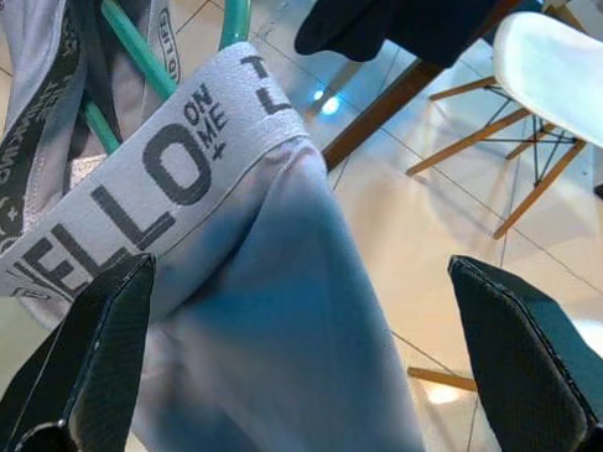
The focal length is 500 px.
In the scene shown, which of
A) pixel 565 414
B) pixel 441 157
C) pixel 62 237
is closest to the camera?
pixel 565 414

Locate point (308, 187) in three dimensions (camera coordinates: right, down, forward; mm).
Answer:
(1, -8, 103)

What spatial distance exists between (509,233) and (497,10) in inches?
28.87

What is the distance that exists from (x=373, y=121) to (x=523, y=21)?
1.520 feet

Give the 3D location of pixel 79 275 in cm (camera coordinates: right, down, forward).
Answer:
(-5.0, 1.1, 11.0)

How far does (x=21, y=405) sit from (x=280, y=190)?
0.198 ft

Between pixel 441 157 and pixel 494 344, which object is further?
pixel 441 157

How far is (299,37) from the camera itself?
846 millimetres

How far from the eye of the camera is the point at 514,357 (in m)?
0.089

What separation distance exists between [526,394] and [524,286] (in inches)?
0.86

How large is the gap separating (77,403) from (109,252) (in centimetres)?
4.8

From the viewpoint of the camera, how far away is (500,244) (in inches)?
52.28

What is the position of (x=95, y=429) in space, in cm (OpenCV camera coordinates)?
(-3.1, 3.0, 7.3)

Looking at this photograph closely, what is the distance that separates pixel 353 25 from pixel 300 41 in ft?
0.335

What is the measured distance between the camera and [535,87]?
3.457 feet

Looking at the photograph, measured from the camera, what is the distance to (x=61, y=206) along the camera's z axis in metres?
0.106

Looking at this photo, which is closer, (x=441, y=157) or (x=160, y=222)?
(x=160, y=222)

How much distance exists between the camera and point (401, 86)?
2.919ft

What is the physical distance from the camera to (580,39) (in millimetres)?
1161

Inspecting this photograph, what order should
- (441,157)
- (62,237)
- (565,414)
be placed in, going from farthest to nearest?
1. (441,157)
2. (62,237)
3. (565,414)

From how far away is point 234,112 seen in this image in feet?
0.339

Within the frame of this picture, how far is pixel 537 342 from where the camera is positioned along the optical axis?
0.272 ft

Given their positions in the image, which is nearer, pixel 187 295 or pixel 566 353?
pixel 566 353
